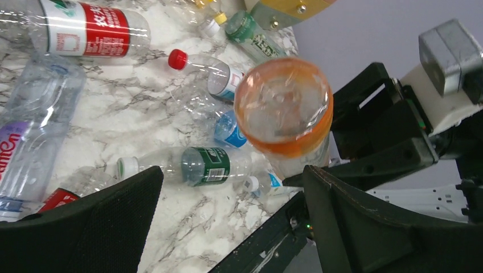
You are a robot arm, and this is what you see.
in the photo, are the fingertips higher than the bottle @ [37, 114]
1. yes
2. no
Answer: 2
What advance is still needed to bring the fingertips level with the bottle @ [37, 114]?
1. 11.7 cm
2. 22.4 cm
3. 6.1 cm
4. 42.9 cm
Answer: 1
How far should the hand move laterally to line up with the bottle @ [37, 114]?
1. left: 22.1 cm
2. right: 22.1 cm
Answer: 1
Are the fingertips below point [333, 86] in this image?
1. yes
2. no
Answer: 1
